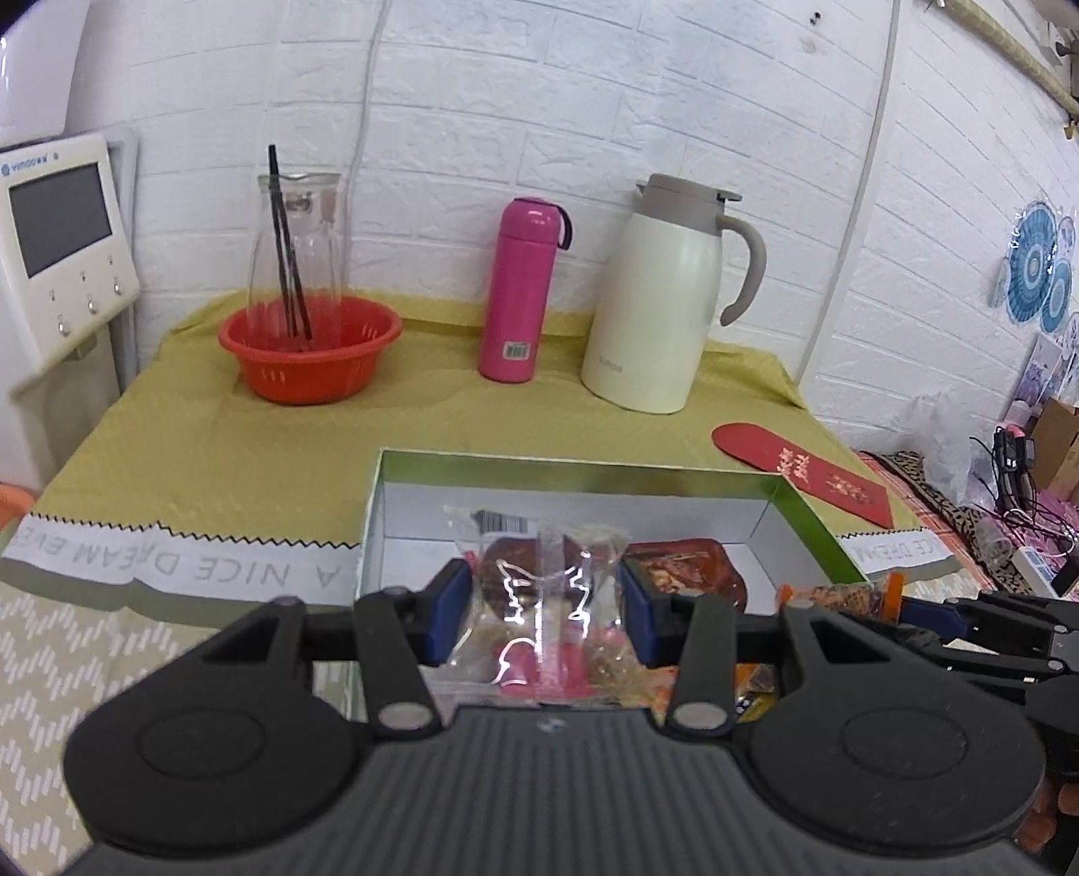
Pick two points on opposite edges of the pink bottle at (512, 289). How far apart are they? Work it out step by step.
Physical size ≈ 6.1 cm
Opposite edges: (490, 285), (547, 295)
Size in the image = √((547 - 490)² + (295 - 285)²) = 58 px
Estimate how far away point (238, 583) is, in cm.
24.6
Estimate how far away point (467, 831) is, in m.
0.04
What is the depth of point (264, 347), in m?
0.42
